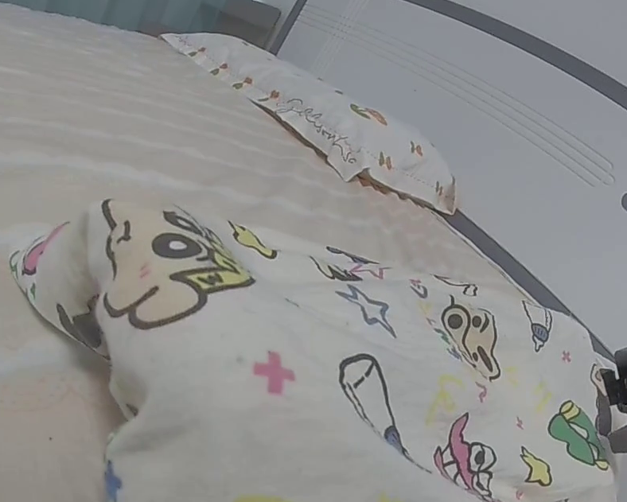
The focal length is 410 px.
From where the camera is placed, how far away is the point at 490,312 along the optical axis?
0.665ft

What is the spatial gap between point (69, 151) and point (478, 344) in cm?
27.7

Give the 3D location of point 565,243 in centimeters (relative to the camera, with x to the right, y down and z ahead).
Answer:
(50.0, -3.8, 77.4)

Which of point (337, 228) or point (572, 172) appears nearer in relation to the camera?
point (337, 228)

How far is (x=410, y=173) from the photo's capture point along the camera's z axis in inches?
31.10

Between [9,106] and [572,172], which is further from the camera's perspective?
[572,172]

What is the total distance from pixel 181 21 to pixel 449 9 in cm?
103.5

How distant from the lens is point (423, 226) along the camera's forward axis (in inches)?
26.44

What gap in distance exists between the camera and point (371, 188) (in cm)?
69.2

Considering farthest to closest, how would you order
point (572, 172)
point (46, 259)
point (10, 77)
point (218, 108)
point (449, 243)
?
point (572, 172)
point (449, 243)
point (218, 108)
point (10, 77)
point (46, 259)

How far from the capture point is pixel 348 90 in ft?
3.955

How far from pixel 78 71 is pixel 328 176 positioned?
1.131ft

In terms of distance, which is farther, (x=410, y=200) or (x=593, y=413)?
(x=410, y=200)

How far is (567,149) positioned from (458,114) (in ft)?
0.879

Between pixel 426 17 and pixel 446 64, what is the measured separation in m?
0.171

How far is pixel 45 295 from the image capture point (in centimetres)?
12.0

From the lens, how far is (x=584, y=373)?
217mm

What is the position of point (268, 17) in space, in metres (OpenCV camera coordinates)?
(-0.149, -0.843, 1.455)

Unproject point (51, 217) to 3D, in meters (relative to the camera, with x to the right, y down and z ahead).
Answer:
(-0.128, -0.023, 0.188)

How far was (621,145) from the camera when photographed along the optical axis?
2.374ft

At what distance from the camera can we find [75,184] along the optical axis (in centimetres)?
22.4

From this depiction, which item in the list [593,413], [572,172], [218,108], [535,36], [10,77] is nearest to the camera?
[593,413]

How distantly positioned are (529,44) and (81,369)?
107.0 centimetres
